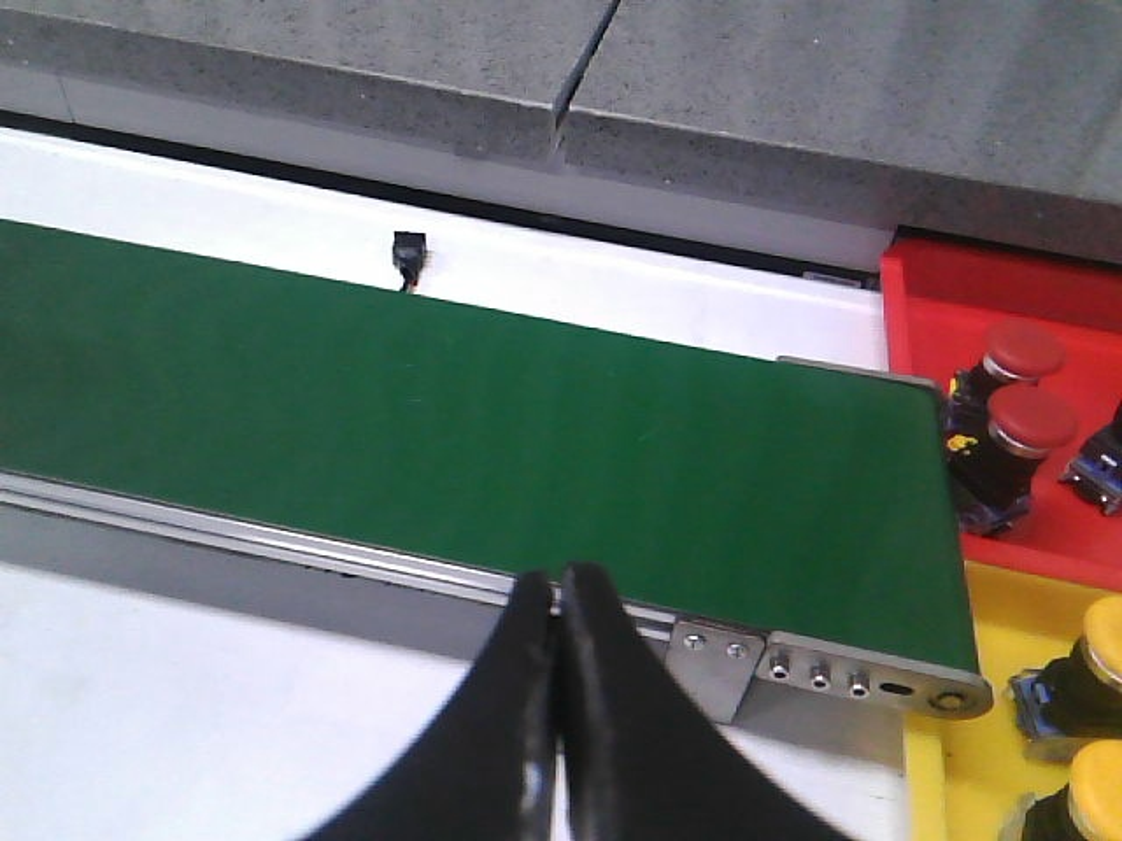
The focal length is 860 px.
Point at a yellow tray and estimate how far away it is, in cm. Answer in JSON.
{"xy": [968, 766], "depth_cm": 35.5}
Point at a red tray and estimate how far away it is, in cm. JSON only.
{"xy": [949, 289], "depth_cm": 56.3}
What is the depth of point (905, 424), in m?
0.393
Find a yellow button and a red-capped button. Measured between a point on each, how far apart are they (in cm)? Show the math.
Yellow button: at (1105, 614), depth ≈ 32.1 cm
Red-capped button: at (1026, 412), depth ≈ 39.2 cm
Gap in the image plane ≈ 7.4 cm
Depth gap = 39.2 - 32.1 = 7.1 cm
Total distance = √(gap in the image plane² + depth gap²) = √(7.4² + 7.1²) = 10.3 cm
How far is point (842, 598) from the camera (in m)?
0.328
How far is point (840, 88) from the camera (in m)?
0.575
